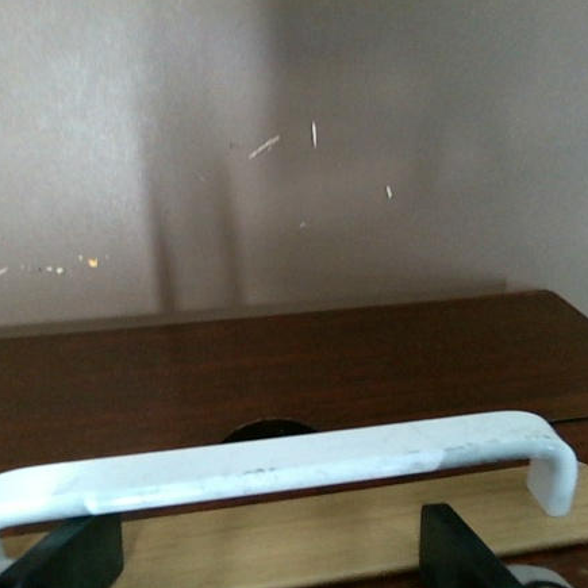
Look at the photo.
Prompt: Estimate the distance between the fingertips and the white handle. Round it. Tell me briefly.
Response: The fingertips are 5 centimetres from the white handle.

